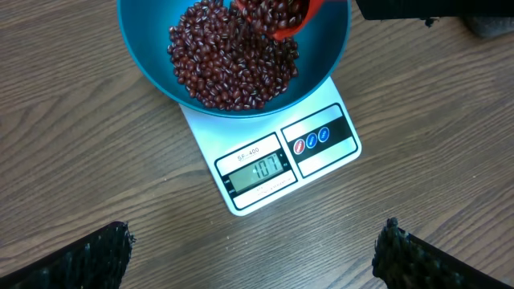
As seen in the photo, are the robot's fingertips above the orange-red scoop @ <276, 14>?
no
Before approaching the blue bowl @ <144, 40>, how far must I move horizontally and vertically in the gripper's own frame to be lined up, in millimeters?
88 millimeters to the left; 57 millimeters up
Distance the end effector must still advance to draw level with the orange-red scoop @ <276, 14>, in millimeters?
104 millimeters
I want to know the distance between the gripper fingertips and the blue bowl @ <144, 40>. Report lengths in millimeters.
181 millimeters
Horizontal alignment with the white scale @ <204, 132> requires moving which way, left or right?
left
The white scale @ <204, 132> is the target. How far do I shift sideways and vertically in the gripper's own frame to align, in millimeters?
52 millimeters to the left; 28 millimeters down
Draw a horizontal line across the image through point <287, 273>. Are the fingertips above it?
yes
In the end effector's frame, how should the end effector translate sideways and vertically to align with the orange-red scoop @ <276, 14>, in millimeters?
12 millimeters to the right; 74 millimeters up
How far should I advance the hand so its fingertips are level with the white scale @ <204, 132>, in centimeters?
16.3 centimeters
